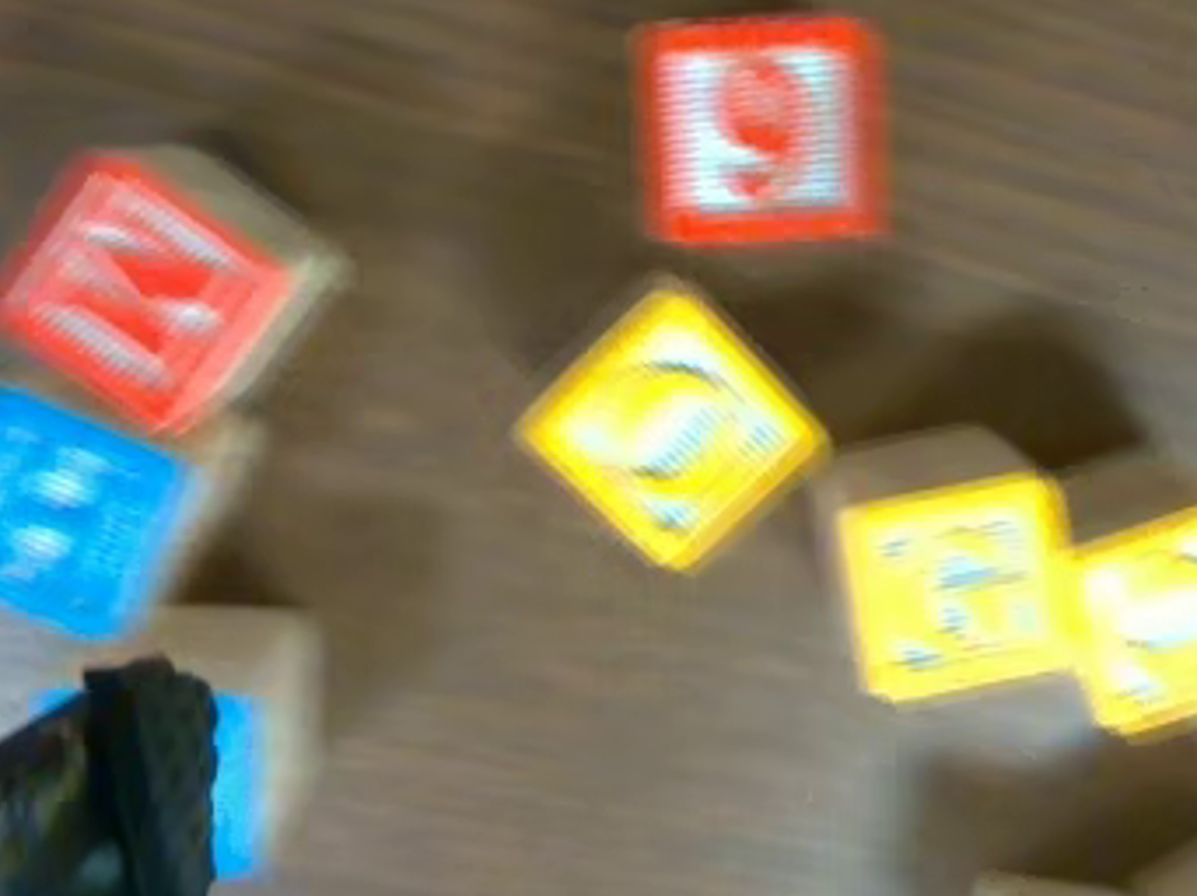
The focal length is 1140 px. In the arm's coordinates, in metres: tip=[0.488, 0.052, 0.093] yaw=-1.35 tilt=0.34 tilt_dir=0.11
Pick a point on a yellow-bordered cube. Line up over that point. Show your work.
Yellow-bordered cube: pixel (666, 428)
Where the gripper would land: (677, 489)
Gap right in the image ~ -0.002 m
Gap up in the image ~ 0.010 m
Image right, in the arm's axes = (cos(yaw), sin(yaw)) = (cos(-1.35), sin(-1.35)) = (0.219, -0.976)
Image up, in the arm's axes = (-sin(yaw), cos(yaw)) = (0.976, 0.219)
Move = gap right * image right + gap up * image up = -0.002 * (0.219, -0.976) + 0.010 * (0.976, 0.219) = (0.009, 0.004) m
Goal = tip + move = (0.488, 0.052) + (0.009, 0.004) = (0.497, 0.056) m
Length of the move = sqrt(0.009**2 + 0.004**2) = 0.010 m
Already lined up (within 0.02 m)? 0.010 < 0.02, so yes
